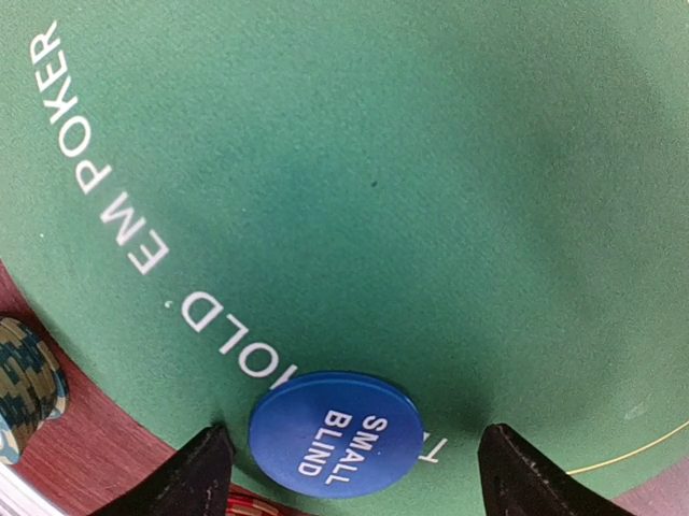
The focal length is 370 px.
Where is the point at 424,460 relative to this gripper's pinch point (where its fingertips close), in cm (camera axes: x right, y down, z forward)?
(2.1, 0.8, 0.6)

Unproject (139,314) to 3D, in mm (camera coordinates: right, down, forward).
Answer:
(-52, 15, 80)

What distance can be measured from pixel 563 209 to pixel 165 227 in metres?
0.09

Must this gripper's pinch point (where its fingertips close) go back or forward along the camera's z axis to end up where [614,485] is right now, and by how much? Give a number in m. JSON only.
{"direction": "forward", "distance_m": 0.024}

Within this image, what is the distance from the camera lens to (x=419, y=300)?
0.08 m

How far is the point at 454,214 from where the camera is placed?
0.08 m

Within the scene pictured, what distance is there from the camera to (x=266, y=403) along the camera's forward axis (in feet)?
0.28

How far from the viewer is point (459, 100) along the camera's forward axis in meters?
0.07

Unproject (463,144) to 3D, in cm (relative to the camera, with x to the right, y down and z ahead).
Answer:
(2.4, -2.3, 7.2)

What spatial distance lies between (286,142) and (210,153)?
1.6 centimetres

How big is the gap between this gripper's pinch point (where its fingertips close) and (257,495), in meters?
0.04

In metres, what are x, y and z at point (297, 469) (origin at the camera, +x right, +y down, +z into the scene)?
(-0.015, 0.061, 0.092)

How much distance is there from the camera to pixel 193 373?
0.281ft

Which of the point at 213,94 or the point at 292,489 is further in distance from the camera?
the point at 292,489

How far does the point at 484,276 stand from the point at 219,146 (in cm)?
6.5

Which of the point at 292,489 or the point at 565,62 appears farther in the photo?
the point at 292,489

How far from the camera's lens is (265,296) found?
3.15 inches

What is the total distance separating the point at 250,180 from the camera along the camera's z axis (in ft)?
0.24

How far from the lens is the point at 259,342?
0.274ft

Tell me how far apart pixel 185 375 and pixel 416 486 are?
3.15 inches

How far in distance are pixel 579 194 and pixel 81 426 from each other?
0.17 metres

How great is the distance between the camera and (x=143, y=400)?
8.8 centimetres

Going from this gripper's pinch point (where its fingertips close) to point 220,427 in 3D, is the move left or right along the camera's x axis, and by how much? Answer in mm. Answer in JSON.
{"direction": "left", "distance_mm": 37}

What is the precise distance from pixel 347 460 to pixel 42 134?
119 mm
